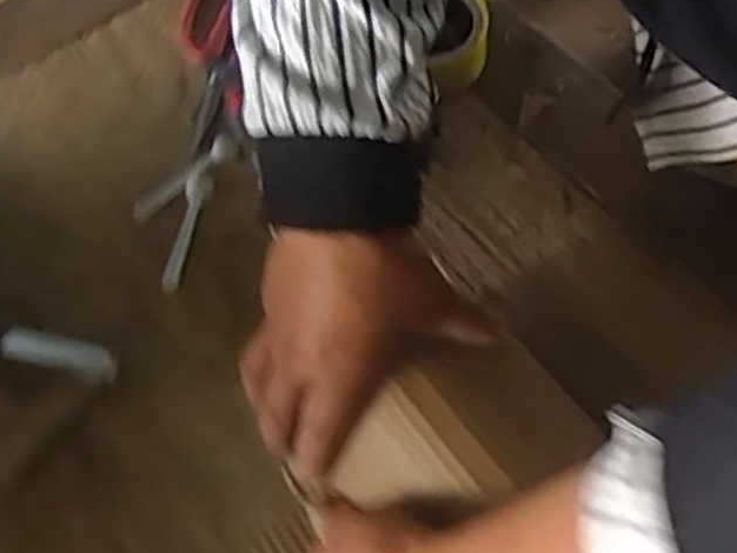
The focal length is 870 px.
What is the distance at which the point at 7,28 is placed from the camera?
0.786m

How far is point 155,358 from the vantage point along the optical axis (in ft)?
2.008

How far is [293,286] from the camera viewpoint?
0.433 metres

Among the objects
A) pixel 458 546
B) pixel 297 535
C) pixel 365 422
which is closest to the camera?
pixel 458 546

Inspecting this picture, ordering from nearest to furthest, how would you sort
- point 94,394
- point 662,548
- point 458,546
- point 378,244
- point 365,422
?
point 662,548
point 458,546
point 378,244
point 365,422
point 94,394

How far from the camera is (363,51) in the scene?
0.381 m

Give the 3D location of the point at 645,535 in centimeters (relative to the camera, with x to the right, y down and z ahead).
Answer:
(9.1, 8.4, 28.4)

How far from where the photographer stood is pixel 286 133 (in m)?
0.389

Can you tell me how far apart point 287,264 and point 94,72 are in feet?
1.258

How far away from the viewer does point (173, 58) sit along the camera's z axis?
2.423ft

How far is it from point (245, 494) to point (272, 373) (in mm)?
124

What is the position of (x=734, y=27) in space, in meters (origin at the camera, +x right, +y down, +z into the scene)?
(0.115, -0.078, 0.259)

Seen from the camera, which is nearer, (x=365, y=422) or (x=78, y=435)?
(x=365, y=422)

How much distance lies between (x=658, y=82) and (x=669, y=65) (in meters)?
0.017

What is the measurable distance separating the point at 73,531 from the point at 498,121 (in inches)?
15.91

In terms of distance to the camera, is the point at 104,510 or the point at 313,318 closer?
the point at 313,318

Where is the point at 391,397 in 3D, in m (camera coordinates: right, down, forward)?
(0.012, 0.059, 0.444)

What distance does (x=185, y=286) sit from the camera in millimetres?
642

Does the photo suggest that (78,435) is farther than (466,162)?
No

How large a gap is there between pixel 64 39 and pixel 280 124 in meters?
0.474

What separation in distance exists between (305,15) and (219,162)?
319mm

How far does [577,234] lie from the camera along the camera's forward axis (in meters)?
0.626

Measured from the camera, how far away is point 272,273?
44.6 cm
